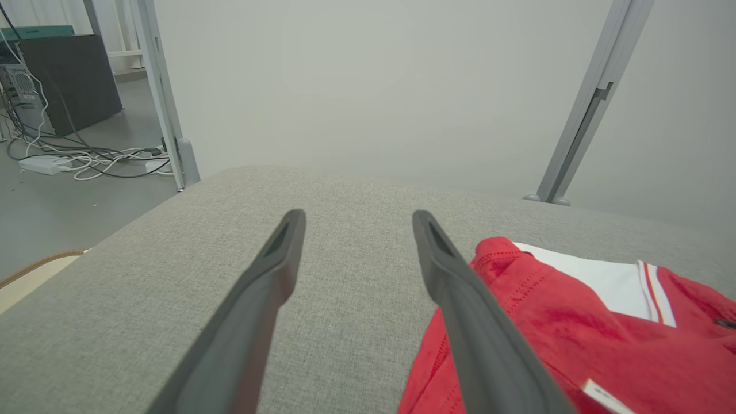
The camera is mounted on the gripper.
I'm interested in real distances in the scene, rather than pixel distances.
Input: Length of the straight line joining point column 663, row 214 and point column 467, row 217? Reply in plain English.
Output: Around 64.7 cm.
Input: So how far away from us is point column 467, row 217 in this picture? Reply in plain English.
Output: It's about 32.8 cm away.
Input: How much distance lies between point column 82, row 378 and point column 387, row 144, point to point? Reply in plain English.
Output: Around 63.3 cm.
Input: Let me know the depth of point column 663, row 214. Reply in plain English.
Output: Maybe 62.8 cm.
